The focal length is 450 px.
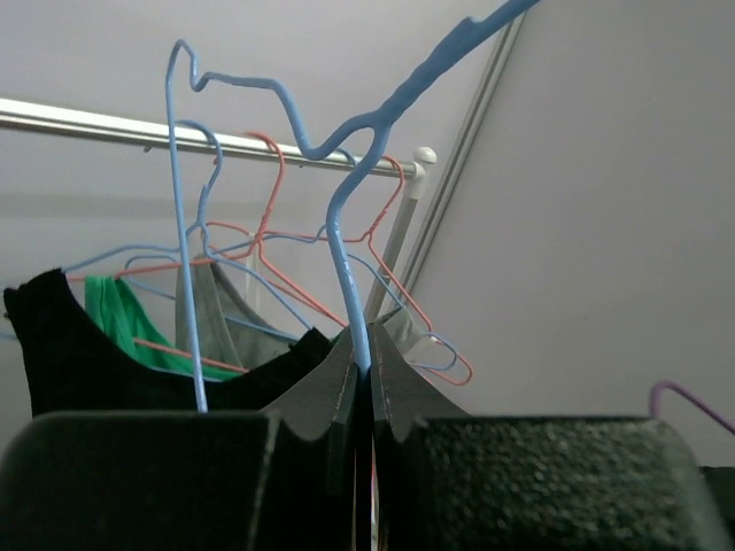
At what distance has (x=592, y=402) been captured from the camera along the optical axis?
82.7cm

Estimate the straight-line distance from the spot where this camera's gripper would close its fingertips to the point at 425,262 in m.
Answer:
0.91

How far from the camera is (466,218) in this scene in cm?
96.9

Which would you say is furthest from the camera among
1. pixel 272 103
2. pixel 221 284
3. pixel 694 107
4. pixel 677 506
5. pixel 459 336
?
pixel 459 336

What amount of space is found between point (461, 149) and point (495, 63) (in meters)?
0.17

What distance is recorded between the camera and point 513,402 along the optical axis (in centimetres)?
93.0

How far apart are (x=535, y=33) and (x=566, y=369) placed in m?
0.64

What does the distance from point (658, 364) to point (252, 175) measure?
2.369 ft

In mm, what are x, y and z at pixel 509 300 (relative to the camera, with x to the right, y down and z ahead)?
(284, 36, 920)

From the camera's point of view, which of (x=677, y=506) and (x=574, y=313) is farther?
(x=574, y=313)

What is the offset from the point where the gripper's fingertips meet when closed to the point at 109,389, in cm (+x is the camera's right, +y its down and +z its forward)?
(-22.6, 7.6, 24.0)

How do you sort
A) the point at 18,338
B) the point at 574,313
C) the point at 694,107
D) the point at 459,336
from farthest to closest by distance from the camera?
the point at 459,336, the point at 574,313, the point at 694,107, the point at 18,338

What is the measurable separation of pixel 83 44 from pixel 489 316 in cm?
80.3

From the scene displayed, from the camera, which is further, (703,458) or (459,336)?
(459,336)

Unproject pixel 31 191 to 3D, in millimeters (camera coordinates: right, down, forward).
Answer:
(-345, -93, 453)

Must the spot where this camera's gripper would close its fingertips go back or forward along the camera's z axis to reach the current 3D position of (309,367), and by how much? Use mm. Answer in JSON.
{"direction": "forward", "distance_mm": 253}

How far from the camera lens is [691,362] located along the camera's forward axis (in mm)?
719

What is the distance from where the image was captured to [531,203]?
87.4 cm

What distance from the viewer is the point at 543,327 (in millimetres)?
877

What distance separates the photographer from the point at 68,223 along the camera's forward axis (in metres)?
0.49

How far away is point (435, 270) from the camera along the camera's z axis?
103.3cm

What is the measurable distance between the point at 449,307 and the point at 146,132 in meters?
0.79

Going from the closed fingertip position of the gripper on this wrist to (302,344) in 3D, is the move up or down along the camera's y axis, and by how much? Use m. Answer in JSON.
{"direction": "down", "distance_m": 0.038}

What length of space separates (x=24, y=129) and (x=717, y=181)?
84.6cm

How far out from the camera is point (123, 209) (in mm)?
529

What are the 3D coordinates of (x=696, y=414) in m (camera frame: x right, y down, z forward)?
(0.528, 0.214, 0.721)

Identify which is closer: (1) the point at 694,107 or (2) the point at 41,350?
(2) the point at 41,350
